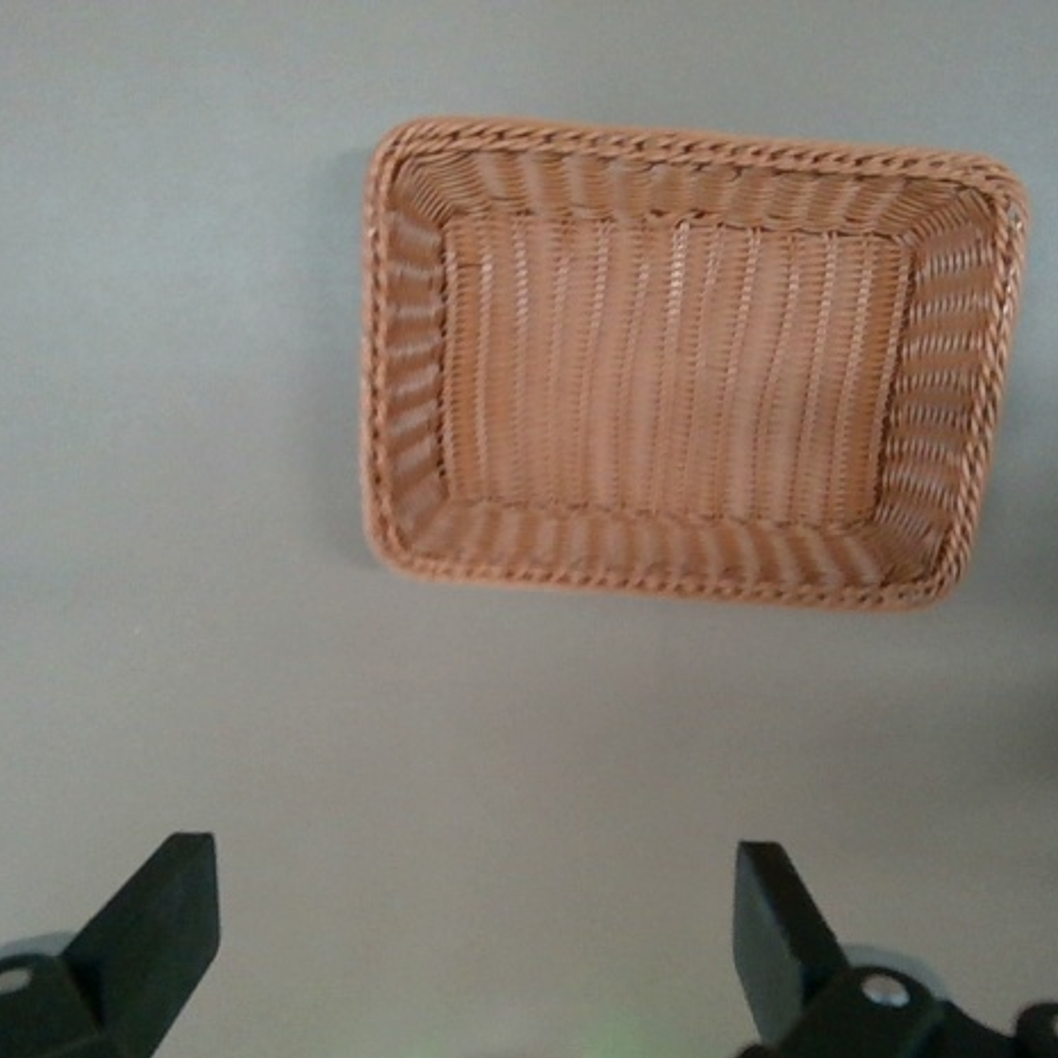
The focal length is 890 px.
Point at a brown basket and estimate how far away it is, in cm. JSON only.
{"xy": [674, 362], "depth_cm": 53.4}
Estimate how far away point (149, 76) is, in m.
0.503
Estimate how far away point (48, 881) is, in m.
0.642
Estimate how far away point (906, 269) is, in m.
0.515
